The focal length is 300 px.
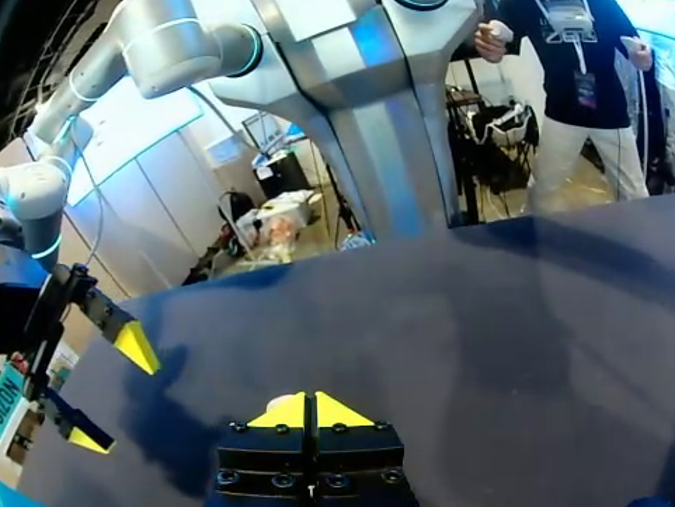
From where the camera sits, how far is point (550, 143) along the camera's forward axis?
3.125 ft

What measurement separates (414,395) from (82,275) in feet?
1.046

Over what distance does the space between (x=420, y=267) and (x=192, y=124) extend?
297.4 centimetres

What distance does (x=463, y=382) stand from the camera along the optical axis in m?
0.260

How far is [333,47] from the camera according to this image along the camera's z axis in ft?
1.455

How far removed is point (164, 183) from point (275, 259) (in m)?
1.228

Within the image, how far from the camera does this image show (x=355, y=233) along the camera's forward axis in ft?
4.313

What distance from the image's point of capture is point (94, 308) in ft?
0.523

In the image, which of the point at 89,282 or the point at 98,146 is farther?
the point at 98,146

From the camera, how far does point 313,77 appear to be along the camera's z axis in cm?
51.6

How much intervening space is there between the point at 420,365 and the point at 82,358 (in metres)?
0.898

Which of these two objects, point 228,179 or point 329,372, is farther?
point 228,179

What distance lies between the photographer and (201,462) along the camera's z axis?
0.870 ft

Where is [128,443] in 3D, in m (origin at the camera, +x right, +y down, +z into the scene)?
(-0.327, 0.295, 0.309)

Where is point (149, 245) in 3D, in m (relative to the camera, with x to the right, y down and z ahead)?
(-1.518, -0.099, 2.068)

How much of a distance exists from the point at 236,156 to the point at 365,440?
303.9 cm

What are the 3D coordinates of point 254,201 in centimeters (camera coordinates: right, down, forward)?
(-82.7, -53.5, 289.3)

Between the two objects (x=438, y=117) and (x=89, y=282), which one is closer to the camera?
(x=89, y=282)

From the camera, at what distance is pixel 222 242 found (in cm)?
269.0

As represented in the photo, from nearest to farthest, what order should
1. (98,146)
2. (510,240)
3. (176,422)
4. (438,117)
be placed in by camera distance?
(176,422), (510,240), (438,117), (98,146)

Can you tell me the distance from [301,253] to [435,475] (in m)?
2.047

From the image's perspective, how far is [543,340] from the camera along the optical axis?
255 millimetres

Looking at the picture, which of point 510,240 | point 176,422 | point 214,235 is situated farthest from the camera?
point 214,235
